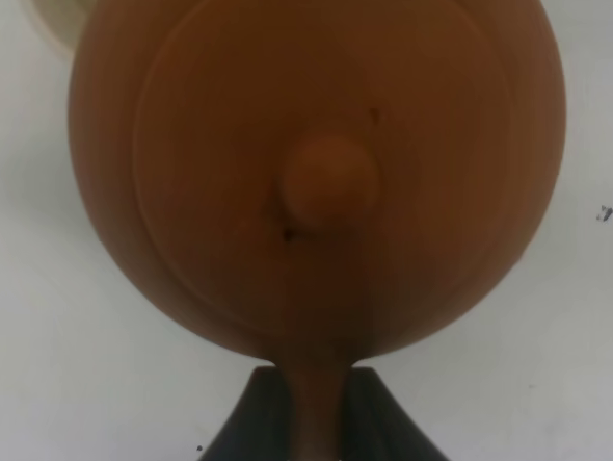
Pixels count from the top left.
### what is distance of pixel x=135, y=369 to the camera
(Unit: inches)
Approximately 9.3in.

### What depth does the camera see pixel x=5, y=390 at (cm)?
It's roughly 24.3cm from the lens.

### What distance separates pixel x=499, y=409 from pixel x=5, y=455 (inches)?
I get 7.5in.

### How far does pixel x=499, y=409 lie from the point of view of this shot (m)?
Depth: 0.223m.

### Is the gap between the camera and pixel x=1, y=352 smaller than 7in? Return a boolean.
false

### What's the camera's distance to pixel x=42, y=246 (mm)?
Depth: 224mm.

